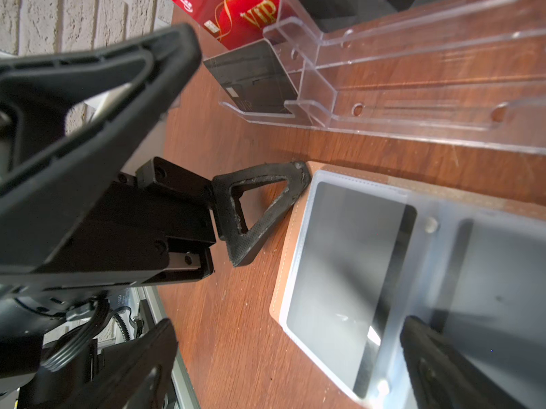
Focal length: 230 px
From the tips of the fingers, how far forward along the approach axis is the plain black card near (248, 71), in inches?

The plain black card near (248, 71) is 4.2 in ahead.

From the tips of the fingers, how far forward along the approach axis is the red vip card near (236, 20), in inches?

The red vip card near (236, 20) is 4.6 in ahead.

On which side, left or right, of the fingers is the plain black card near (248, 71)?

Should be left.

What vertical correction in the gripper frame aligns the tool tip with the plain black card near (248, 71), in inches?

The gripper's vertical error to the plain black card near (248, 71), expressed in its own frame, is 3.5 in up.

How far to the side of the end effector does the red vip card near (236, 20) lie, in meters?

Just about 0.030 m to the left.

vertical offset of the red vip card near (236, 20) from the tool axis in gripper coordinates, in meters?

The gripper's vertical error to the red vip card near (236, 20), expressed in its own frame, is 0.117 m up.

